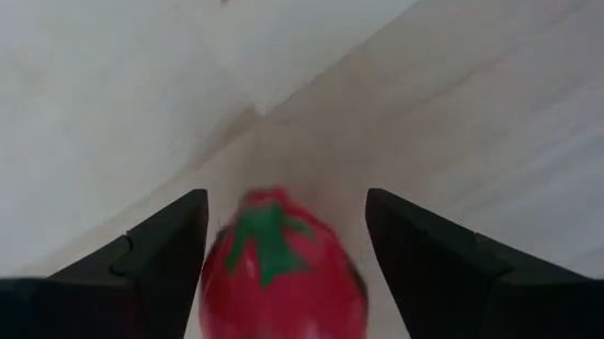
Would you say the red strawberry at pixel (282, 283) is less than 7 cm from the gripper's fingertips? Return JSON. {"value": true}
